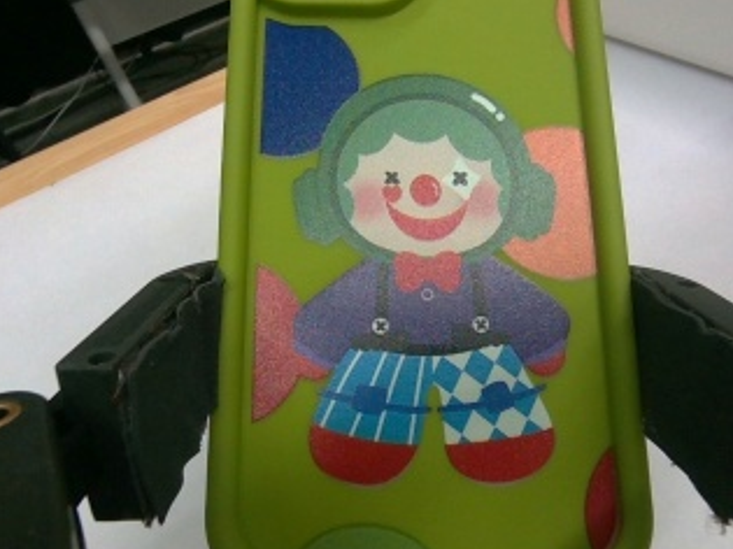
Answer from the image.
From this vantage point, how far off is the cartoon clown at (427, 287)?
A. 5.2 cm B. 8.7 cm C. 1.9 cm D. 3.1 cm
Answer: B. 8.7 cm
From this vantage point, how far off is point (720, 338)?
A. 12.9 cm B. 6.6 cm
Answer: B. 6.6 cm
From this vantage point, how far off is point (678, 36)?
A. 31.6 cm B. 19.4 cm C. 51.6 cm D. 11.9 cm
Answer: A. 31.6 cm
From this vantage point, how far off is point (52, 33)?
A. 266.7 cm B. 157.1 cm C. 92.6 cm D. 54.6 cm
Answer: B. 157.1 cm
